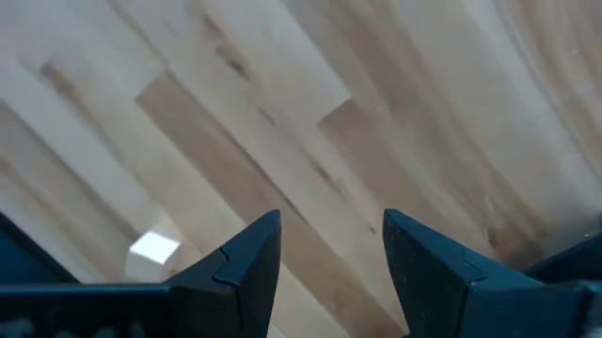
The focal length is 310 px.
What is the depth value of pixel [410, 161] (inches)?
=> 8.8 inches
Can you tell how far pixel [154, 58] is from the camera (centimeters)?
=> 22.0 centimeters
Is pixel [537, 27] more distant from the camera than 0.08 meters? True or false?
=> True
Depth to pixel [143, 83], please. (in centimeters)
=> 22.7 centimeters
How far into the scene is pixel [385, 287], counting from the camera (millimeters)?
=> 262 millimeters
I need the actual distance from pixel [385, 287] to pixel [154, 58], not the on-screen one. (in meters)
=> 0.258 meters
